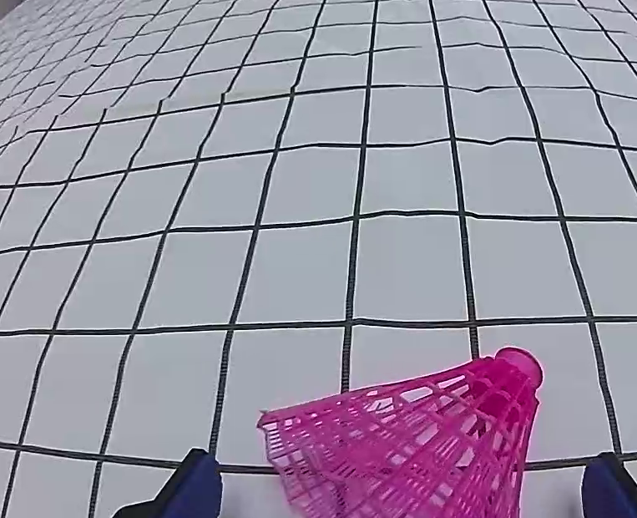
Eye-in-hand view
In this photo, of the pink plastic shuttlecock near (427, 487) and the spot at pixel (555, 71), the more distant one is the spot at pixel (555, 71).
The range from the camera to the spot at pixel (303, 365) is 6.0 inches.
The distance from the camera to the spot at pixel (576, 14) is 11.9 inches.
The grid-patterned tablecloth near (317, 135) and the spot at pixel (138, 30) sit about 10.2 inches from each other.
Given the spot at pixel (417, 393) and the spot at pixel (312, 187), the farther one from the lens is the spot at pixel (312, 187).
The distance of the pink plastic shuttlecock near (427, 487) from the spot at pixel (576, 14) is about 13.2 inches.
